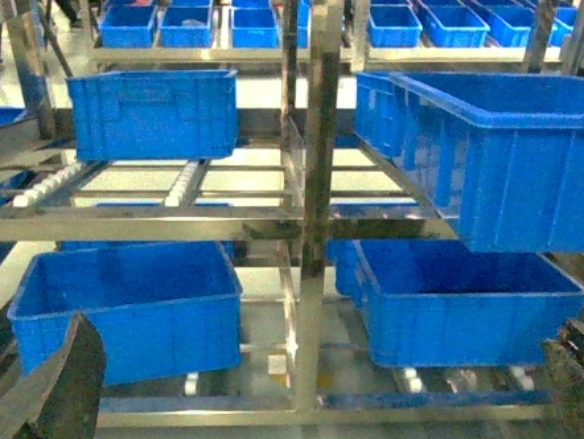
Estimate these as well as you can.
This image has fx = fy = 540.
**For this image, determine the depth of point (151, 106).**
About 1.036 metres from the camera.

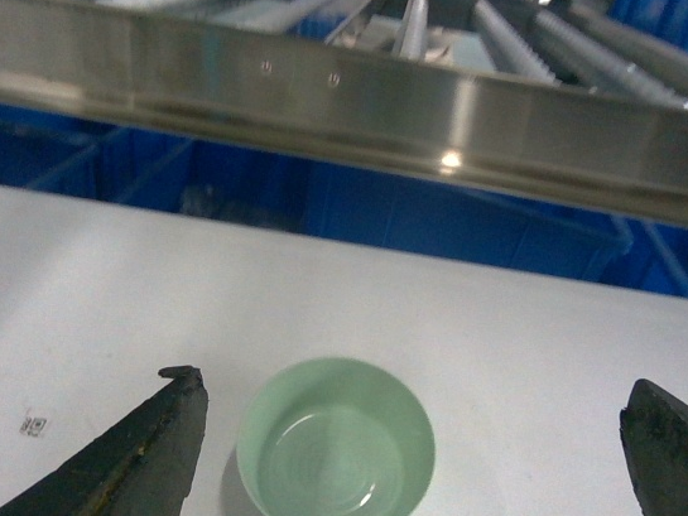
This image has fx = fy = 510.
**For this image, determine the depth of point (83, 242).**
About 0.477 metres from the camera.

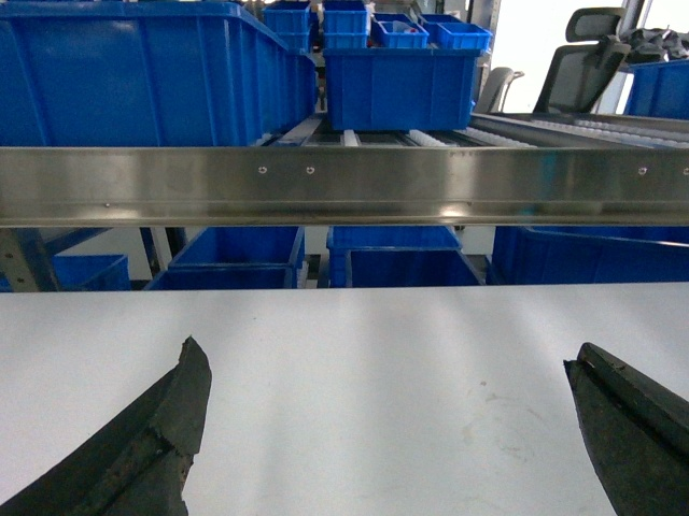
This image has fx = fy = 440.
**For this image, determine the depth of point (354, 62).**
About 0.922 metres from the camera.

